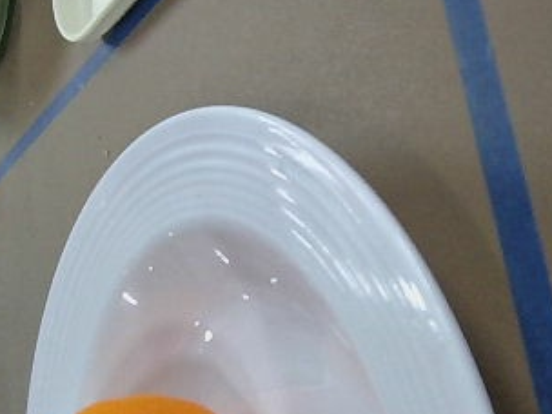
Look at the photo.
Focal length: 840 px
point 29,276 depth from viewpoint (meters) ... 0.411
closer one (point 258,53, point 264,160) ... point 264,160
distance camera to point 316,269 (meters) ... 0.181
